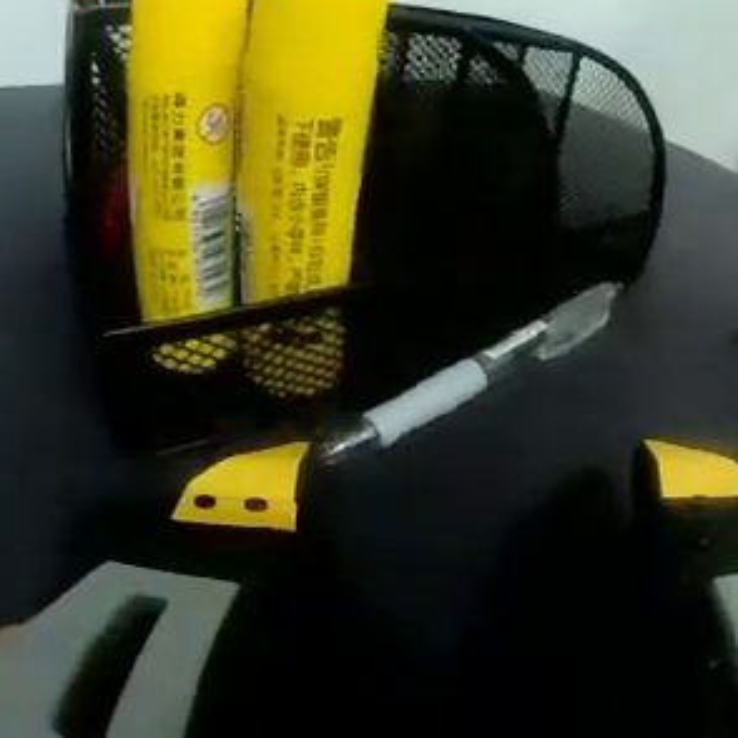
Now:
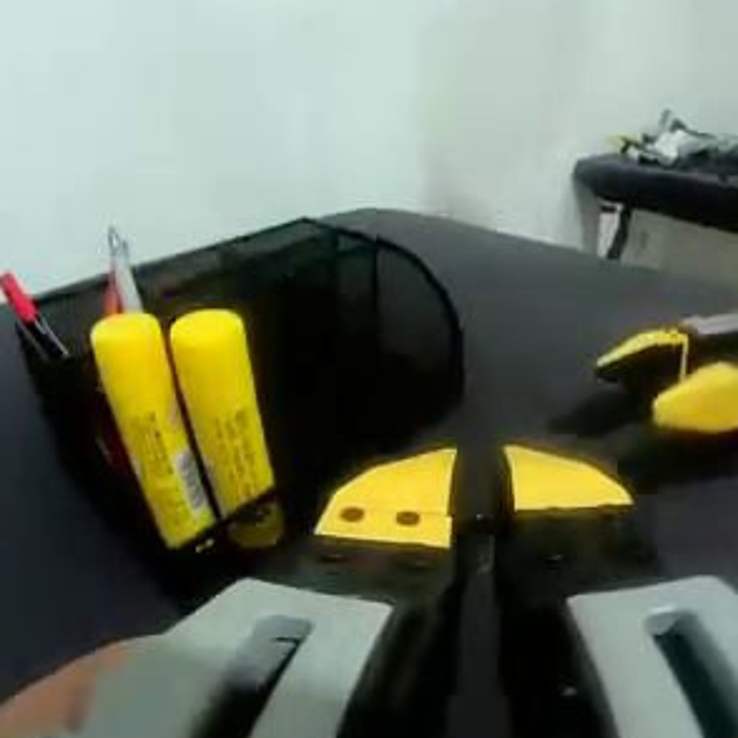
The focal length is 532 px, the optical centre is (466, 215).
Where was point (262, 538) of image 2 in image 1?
[296, 376]
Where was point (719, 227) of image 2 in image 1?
out of view
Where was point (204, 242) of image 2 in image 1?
hidden
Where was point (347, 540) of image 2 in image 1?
on the gripper
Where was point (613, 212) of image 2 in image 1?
out of view
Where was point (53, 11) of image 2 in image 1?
out of view
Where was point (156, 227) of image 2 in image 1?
hidden
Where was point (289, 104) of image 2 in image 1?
out of view
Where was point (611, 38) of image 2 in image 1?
out of view
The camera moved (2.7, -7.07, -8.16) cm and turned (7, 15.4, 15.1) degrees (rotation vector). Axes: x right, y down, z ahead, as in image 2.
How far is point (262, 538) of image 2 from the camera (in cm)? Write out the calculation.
Same point in image 1: (296, 376)
Lens distortion: too large to triangulate
Depth by eye: about 19.6 cm
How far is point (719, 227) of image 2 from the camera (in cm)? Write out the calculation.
Same point in image 1: out of view, so can't triangulate
Depth by eye: about 116.7 cm
